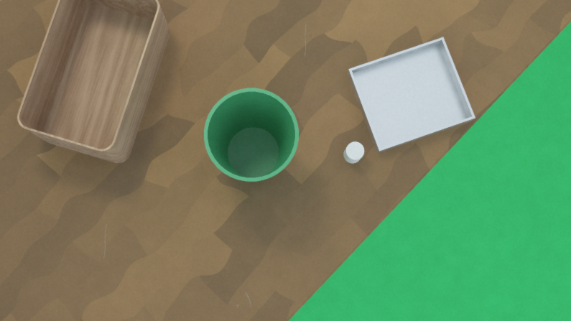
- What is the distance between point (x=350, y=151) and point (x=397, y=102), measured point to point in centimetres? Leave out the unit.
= 7.2
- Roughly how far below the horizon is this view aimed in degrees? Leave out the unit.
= 81
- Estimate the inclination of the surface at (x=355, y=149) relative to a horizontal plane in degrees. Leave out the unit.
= 0
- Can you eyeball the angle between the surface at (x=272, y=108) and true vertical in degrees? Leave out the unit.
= 7
